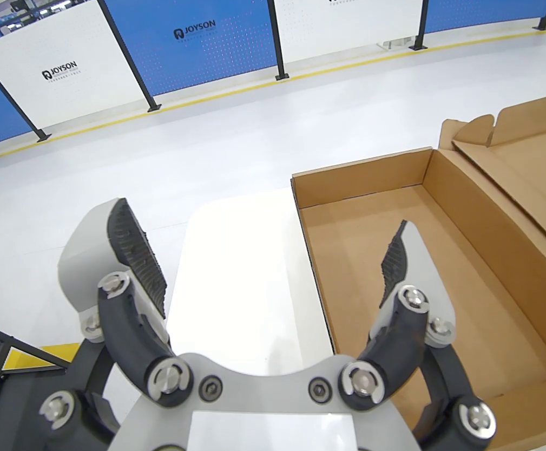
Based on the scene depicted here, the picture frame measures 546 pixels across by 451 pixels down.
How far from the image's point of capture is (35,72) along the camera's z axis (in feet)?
6.999

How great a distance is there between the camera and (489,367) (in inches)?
9.87

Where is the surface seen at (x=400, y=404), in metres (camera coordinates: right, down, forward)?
(0.116, 0.162, 0.243)

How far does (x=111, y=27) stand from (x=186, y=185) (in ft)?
5.633

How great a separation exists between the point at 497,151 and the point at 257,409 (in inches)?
18.92

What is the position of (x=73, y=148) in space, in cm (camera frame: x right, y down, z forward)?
(-190.6, -73.4, 230.3)

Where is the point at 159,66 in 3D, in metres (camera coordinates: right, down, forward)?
(-1.070, -1.504, 2.284)

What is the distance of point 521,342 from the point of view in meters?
0.259

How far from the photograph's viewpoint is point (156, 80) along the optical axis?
237.1cm

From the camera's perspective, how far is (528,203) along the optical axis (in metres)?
0.291

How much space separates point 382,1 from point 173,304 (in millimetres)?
3033

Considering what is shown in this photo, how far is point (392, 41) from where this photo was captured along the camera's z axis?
8.194ft

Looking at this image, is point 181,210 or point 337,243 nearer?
point 337,243

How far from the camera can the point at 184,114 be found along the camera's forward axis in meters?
2.347

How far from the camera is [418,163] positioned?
1.260 ft

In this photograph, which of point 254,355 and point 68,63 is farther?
point 68,63

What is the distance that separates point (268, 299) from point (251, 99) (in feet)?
7.683

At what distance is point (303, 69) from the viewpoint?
99.83 inches

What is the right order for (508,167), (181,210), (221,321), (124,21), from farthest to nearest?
(124,21) → (181,210) → (508,167) → (221,321)

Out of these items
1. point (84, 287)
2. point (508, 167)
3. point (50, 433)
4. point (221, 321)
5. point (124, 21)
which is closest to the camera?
point (50, 433)

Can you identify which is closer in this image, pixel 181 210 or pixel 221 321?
pixel 221 321

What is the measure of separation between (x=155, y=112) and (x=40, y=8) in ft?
4.136

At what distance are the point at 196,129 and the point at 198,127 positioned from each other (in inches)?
1.25
